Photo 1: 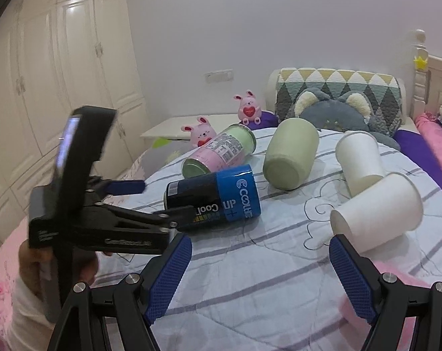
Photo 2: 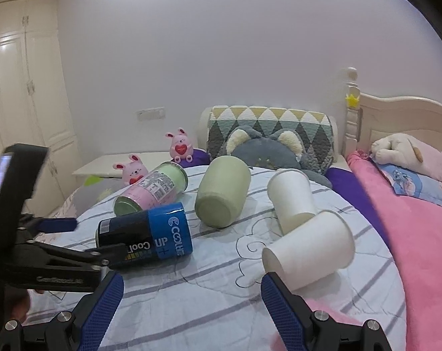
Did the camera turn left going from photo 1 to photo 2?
No
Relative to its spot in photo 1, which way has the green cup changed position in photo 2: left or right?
Left
